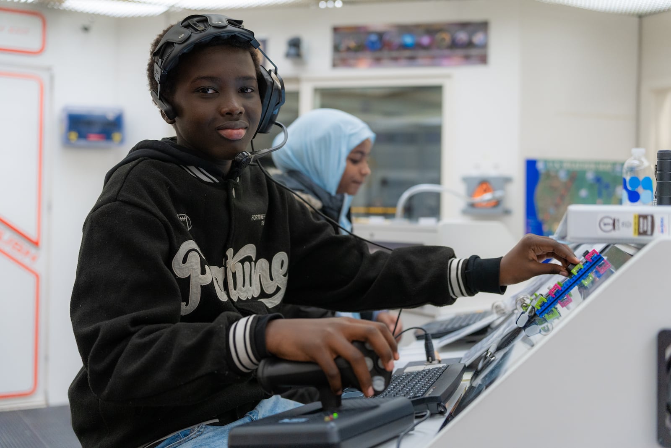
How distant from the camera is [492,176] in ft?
12.6

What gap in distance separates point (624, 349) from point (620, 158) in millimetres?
3928

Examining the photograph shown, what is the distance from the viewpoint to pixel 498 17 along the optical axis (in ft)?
12.9

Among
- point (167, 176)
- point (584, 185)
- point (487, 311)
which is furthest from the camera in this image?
point (584, 185)

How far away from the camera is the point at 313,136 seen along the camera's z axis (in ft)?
7.26

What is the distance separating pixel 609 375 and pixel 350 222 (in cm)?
183

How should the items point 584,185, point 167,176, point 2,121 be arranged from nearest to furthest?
point 167,176, point 2,121, point 584,185

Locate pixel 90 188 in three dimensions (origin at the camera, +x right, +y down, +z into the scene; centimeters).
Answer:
(-141, -20, 361)

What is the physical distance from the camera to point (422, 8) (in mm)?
4031

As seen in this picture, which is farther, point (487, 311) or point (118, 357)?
point (487, 311)

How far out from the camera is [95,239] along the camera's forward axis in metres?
0.76

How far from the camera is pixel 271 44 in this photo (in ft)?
13.6

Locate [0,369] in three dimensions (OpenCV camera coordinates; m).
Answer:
(-1.81, 0.79, 3.40)

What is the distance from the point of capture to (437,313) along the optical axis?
2.36 meters

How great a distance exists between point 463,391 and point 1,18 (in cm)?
337

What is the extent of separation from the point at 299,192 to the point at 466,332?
766mm

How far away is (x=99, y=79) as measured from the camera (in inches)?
144

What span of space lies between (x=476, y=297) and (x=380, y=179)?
80.1 inches

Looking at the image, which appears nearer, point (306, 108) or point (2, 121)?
point (2, 121)

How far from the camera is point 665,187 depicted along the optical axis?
95cm

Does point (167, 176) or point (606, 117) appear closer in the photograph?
point (167, 176)

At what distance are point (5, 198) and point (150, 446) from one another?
2.96 m

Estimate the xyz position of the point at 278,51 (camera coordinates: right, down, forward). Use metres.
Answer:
(-0.38, -1.14, 4.16)
